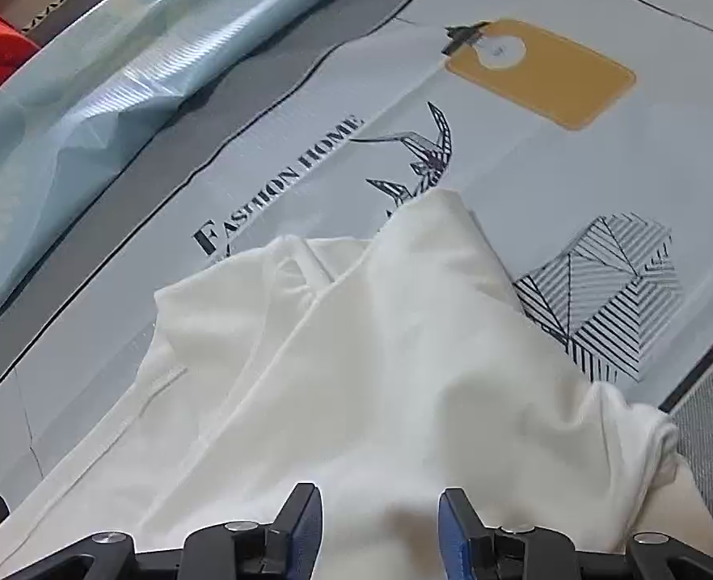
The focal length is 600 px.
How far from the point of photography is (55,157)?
45.1cm

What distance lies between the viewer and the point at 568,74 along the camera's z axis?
31.2 centimetres

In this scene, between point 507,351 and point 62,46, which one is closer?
point 507,351

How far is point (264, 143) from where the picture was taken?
38.8cm

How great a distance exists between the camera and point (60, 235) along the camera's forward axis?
17.63 inches

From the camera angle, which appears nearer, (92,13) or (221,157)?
(221,157)

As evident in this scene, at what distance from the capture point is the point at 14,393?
1.220 feet

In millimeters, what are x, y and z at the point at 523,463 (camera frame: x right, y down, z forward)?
(47, 48, 161)

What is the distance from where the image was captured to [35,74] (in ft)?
1.737

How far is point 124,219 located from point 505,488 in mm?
348

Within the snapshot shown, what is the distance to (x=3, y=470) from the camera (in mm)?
336

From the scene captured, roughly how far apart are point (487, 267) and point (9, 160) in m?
0.500

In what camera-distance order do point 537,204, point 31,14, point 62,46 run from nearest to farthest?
point 537,204, point 62,46, point 31,14

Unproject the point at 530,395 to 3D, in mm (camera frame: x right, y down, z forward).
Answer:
(51, 30, 169)

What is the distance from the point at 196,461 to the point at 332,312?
95 mm

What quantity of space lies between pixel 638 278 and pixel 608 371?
0.145 ft

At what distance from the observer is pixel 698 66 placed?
11.04 inches

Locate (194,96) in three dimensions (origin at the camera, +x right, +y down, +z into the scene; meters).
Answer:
(-0.133, -0.160, 0.469)

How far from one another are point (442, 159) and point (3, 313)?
363 millimetres

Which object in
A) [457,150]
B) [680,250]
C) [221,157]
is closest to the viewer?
[680,250]

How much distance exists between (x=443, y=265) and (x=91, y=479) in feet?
0.735

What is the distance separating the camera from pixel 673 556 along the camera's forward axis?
0.249 feet

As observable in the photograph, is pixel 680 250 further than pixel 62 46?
No
